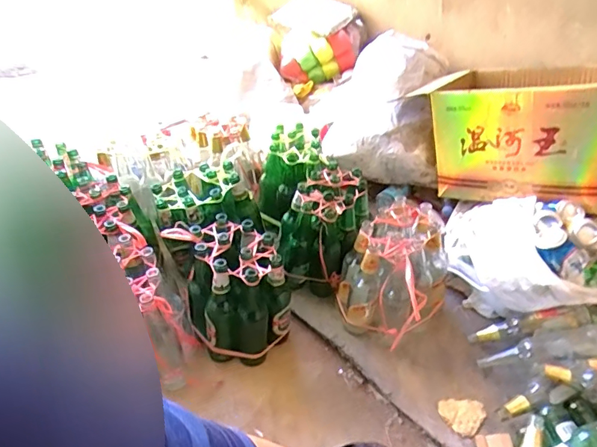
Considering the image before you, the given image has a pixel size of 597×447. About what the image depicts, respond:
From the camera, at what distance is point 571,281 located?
100.1 cm

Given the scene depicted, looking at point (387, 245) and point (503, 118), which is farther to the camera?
point (503, 118)

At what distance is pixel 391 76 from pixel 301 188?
0.685 meters

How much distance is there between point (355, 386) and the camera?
1.012m

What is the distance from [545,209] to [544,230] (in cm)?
8.8

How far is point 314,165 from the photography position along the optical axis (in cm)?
123.9

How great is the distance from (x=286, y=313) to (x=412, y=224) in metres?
0.346

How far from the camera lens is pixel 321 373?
104.0cm

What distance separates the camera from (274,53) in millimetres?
1856

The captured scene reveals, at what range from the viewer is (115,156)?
1.261 metres

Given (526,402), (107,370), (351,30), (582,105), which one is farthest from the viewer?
(351,30)

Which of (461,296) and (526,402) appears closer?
(526,402)

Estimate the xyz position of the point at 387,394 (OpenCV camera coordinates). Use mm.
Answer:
(189, 363, 988)

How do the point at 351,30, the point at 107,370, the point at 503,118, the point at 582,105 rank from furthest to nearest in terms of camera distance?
the point at 351,30 > the point at 503,118 > the point at 582,105 > the point at 107,370

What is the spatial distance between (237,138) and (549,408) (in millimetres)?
930

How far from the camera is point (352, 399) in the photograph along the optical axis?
997mm

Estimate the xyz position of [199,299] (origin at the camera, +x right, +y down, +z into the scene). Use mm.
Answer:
(-210, 162, 987)

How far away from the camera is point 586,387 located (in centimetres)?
91.6

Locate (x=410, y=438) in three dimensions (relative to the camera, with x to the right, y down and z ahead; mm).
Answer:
(224, 432, 936)

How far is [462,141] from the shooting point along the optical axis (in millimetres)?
1215

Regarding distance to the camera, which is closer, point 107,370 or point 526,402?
point 107,370

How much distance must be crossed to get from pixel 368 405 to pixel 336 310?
9.13 inches

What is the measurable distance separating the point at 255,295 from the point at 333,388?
0.868 ft
